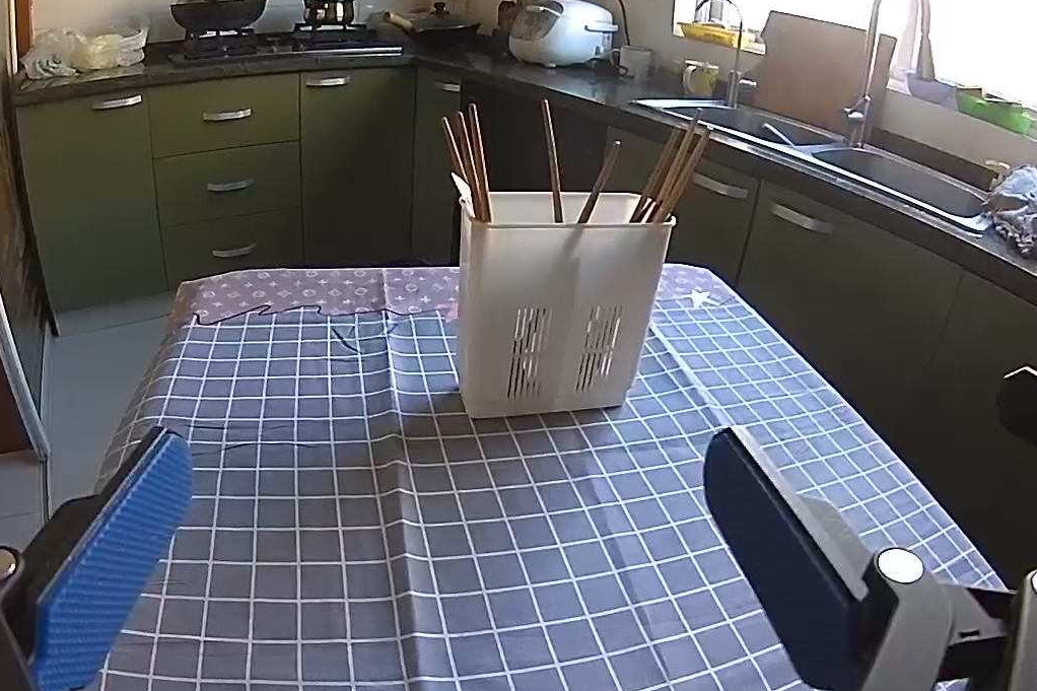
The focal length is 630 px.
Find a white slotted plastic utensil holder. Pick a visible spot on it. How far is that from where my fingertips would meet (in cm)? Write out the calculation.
Where the fingertips would meet: at (444, 425), depth ~ 13.1 cm
White slotted plastic utensil holder: at (561, 303), depth ~ 41.9 cm
Forward = object depth - fingertip depth = 41.9 - 13.1 = 28.8 cm
Right of the fingertips ~ 7.9 cm
Down from the fingertips ~ -0.6 cm
Total distance = sqrt(forward**2 + right**2 + down**2) = sqrt(28.8**2 + 7.9**2 + (-0.6)**2) = 29.9 cm
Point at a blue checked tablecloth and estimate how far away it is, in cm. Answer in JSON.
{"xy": [453, 572], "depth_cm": 32.7}
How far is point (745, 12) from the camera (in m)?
1.586
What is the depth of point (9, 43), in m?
1.454
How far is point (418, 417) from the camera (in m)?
0.457
